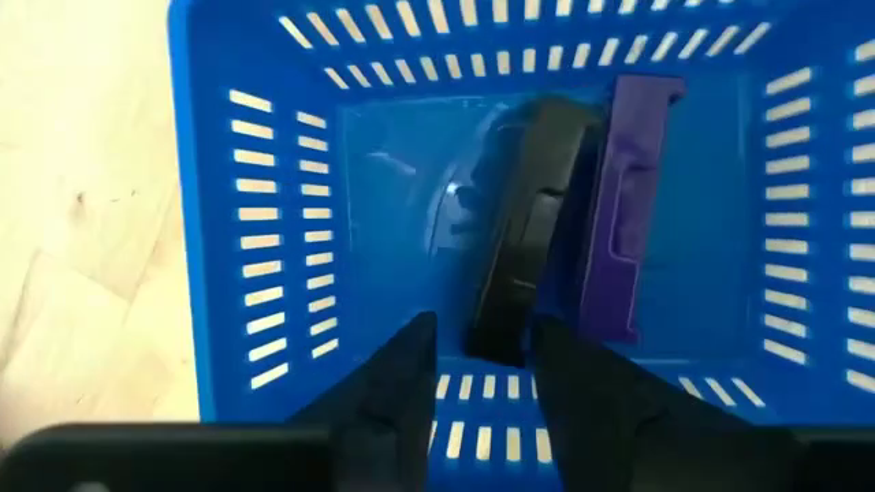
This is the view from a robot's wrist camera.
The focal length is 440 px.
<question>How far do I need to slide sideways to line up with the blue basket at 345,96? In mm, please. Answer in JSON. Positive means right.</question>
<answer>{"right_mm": -40}</answer>
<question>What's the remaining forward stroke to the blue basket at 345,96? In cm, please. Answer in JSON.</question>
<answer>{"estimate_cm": 4.9}</answer>
